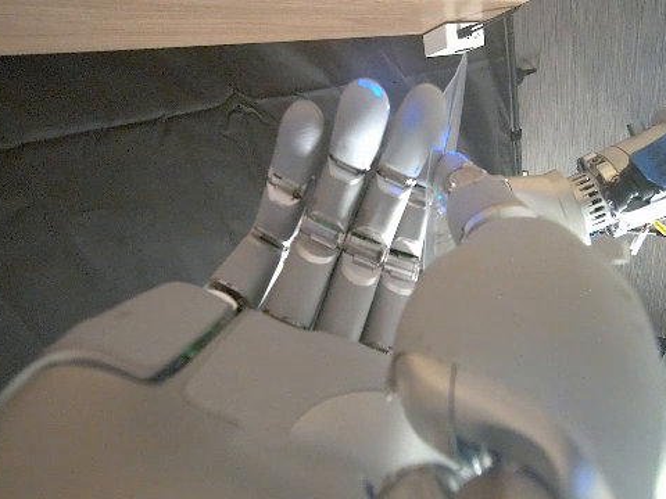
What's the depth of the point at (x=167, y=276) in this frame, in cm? 53.9 centimeters.
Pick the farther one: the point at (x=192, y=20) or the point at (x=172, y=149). The point at (x=172, y=149).
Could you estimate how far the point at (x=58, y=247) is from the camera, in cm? 47.2 centimeters.
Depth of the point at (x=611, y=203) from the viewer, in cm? 19.3 centimeters.
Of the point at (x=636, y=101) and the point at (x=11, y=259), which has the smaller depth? The point at (x=11, y=259).
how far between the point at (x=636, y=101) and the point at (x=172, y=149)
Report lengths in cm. 206.9 centimeters.
